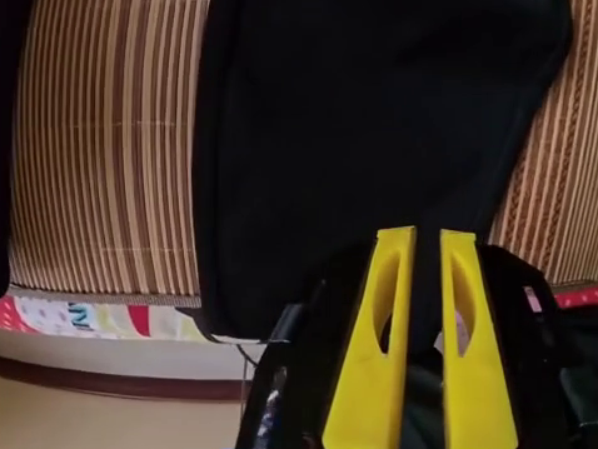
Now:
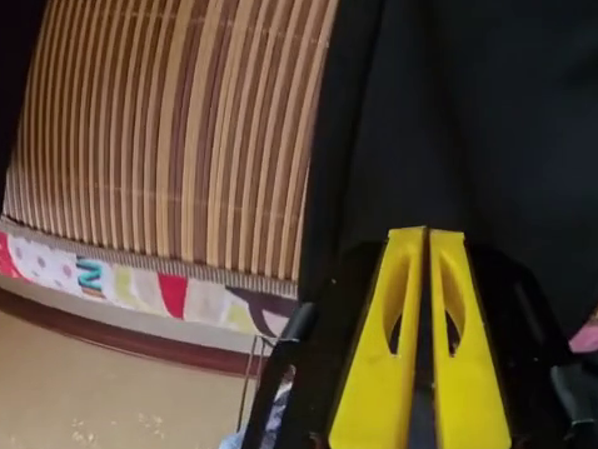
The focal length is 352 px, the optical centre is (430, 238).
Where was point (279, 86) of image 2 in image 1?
[179, 160]
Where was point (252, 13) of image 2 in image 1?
[150, 112]
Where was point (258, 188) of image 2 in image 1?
[181, 232]
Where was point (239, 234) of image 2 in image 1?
[175, 267]
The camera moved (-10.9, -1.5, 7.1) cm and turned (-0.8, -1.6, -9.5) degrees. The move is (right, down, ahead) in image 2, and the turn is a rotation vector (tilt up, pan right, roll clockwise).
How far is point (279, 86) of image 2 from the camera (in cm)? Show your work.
Match in image 1: (179, 160)
Lens distortion: too large to triangulate
Depth by eye ≈ 20.2 cm
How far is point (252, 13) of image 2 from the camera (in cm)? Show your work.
Match in image 1: (150, 112)
Lens distortion: too large to triangulate
Depth by eye ≈ 17.7 cm
